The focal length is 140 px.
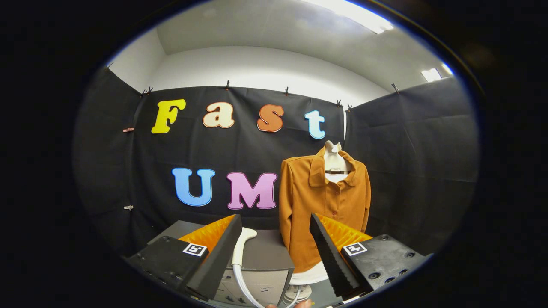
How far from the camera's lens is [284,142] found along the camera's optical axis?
104.9cm

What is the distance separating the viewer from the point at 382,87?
1466 mm

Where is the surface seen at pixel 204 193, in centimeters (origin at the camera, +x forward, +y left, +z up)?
(85.9, 50.7, -27.2)

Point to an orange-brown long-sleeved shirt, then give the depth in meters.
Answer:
(323, 201), 0.475 meters

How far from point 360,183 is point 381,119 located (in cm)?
74.7

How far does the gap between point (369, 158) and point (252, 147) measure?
0.923 metres

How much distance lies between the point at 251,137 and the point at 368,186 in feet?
2.668

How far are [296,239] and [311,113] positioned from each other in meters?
1.085

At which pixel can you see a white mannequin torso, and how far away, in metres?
[335,159], 0.522 metres

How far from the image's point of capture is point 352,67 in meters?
1.291

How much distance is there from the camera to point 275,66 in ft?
3.588

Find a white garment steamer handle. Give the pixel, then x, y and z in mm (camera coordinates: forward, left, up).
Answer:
(239, 246), at (422, 140, -377)

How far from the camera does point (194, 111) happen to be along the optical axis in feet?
2.794

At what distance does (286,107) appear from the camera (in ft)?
3.514

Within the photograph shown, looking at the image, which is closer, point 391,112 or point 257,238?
point 257,238

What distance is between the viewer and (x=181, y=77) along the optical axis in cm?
83.4

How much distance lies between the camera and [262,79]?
3.425 ft

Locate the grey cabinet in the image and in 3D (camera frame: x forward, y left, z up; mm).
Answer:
(267, 261), at (361, 31, -403)

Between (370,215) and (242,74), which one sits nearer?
(370,215)

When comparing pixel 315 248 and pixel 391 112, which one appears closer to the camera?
pixel 315 248

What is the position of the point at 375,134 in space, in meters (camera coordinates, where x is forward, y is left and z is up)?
(0.914, -0.793, 0.228)
